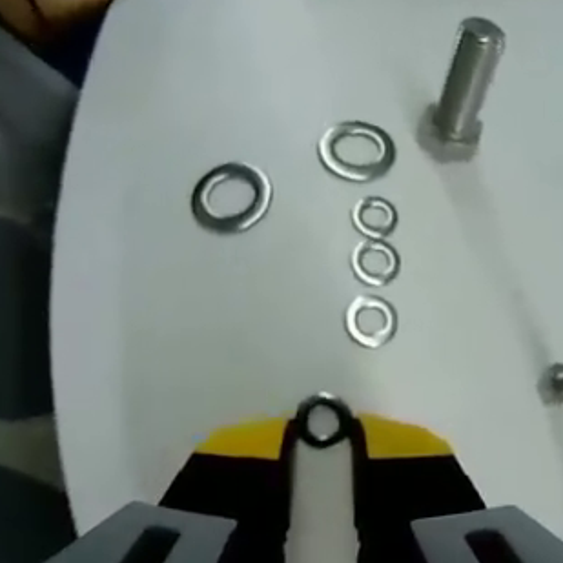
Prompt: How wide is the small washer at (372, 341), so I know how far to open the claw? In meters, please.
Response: 0.020 m

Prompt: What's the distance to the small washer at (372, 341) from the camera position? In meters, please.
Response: 0.136 m

